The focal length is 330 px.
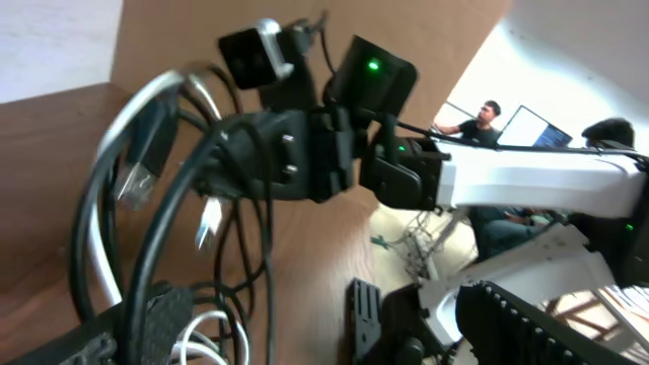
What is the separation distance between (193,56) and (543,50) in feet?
12.43

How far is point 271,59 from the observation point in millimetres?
226

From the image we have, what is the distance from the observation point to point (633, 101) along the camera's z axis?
343.5 centimetres

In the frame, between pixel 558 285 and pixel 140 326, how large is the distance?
40.7 cm

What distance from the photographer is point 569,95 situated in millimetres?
3500

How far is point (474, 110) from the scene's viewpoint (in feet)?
12.07

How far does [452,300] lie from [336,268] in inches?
12.70

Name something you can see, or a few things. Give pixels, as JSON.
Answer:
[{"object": "cables", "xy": [169, 208]}]

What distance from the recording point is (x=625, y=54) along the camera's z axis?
3294 millimetres

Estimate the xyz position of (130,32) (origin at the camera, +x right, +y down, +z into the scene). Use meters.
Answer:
(-0.494, -0.377, 0.820)

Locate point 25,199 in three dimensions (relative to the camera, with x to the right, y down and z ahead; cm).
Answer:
(-43.4, 2.3, 47.0)

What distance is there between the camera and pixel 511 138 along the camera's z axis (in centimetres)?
259.3

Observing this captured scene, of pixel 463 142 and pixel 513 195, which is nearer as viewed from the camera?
pixel 513 195

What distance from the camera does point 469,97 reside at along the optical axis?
11.949 ft

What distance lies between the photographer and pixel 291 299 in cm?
55.4

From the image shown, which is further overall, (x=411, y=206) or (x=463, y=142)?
(x=463, y=142)

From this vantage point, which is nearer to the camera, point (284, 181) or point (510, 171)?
point (284, 181)

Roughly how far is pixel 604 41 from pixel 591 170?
4170mm
